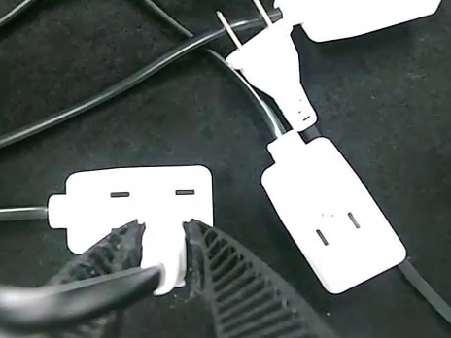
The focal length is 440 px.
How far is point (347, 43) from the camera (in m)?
0.171
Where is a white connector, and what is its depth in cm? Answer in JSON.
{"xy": [328, 211], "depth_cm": 14.9}
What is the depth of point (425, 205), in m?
0.176
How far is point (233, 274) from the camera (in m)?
0.104
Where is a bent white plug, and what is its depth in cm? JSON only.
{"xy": [267, 58], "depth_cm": 15.5}
